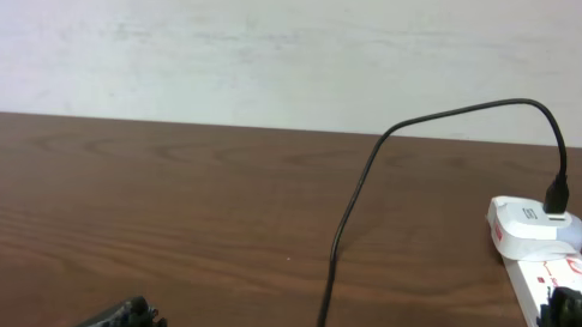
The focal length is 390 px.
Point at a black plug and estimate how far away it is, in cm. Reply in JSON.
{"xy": [556, 199], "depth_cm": 32.8}
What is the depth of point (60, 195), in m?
0.46
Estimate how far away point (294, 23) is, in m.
0.55
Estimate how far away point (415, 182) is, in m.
0.48
